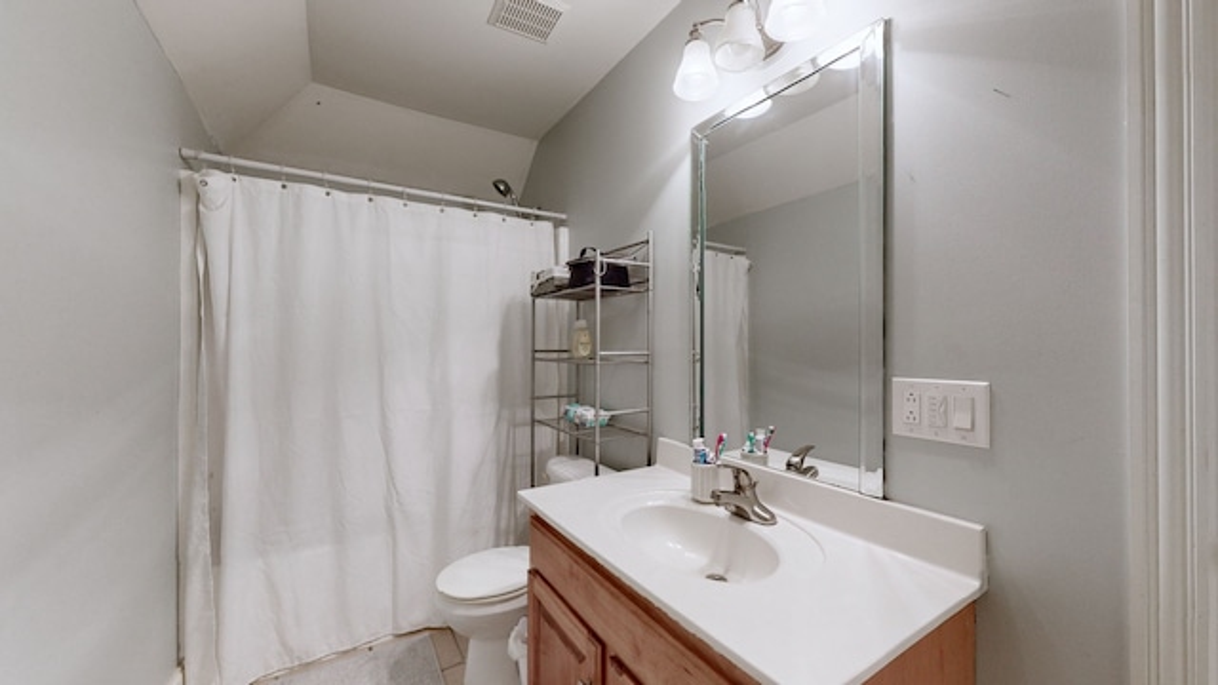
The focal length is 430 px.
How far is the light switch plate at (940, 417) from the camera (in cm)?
82.3
